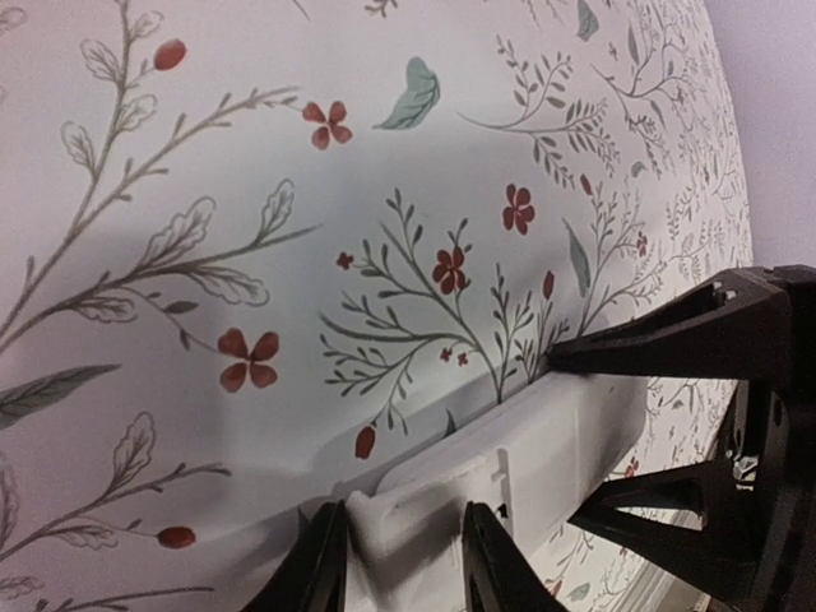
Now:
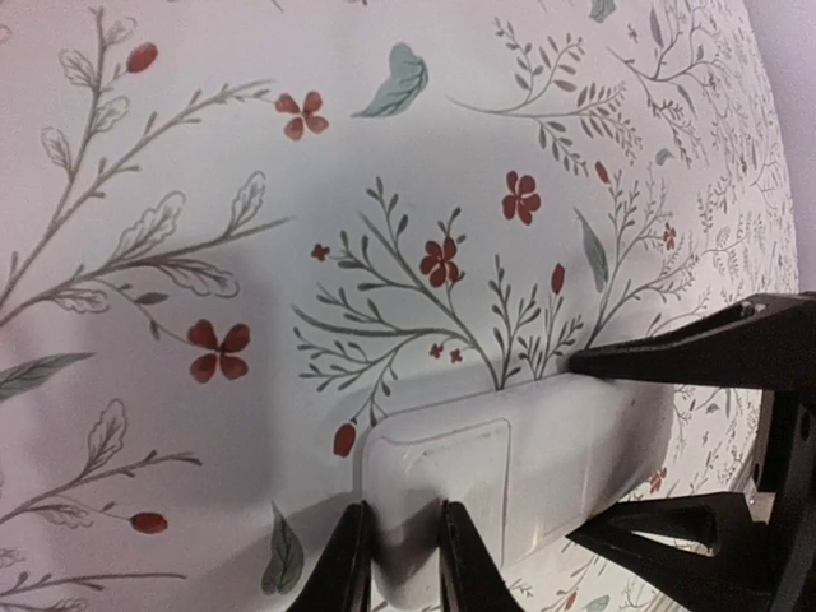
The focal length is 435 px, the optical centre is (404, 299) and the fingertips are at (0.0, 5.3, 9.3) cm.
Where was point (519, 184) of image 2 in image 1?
[517, 196]
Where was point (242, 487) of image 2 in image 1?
[270, 496]
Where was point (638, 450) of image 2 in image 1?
[618, 437]
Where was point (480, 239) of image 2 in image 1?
[483, 248]
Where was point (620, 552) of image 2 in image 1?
[615, 533]
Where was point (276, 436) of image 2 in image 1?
[302, 442]
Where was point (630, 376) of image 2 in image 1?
[609, 371]
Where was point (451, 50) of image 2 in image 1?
[460, 66]
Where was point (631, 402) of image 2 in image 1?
[610, 389]
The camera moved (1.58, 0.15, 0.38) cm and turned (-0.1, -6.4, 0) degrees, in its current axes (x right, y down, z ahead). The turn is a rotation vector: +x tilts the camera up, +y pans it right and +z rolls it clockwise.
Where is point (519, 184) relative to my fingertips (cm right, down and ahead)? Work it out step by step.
Same point in image 1: (517, 196)
Lens distortion: small
Without the rotation = (517, 196) rotated by (0.1, 6.4, 0) degrees = (571, 191)
Parallax in x = 571 − 519 = 52 px
Pixels from centre = 571 − 404 = 167 px
Depth = (focal length × move right − pixels from centre × move ahead) ÷ parallax = (435 × 1.58 − 167 × 0.38) ÷ 52 = (687.3 − 63.46) ÷ 52 = 623.84 ÷ 52 = 12.0 cm
Right of the camera ≈ 3.3 cm
Down from the camera ≈ -3.3 cm
Offset = (right, down, depth) − fingertips = (3.3, -3.3, 12.0) − (0.0, 5.3, 9.3) = (3.3, -8.6, 2.7) cm
Between the fingers? no
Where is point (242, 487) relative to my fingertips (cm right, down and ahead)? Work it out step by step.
Same point in image 1: (270, 496)
Lens distortion: significant, but it mostly cancels in the depth
Without the rotation = (270, 496) rotated by (0.1, 6.4, 0) degrees = (322, 490)
Parallax in x = 322 − 242 = 80 px
Pixels from centre = 322 − 404 = -82 px
Depth = (focal length × move right − pixels from centre × move ahead) ÷ parallax = (435 × 1.58 − (-82) × 0.38) ÷ 80 = (687.3 − (-31.16)) ÷ 80 = 718.46 ÷ 80 = 9.0 cm
Right of the camera ≈ -3.7 cm
Down from the camera ≈ 4.4 cm
Offset = (right, down, depth) − fingertips = (-3.7, 4.4, 9.0) − (0.0, 5.3, 9.3) = (-3.7, -0.9, -0.3) cm
Between the fingers? maybe
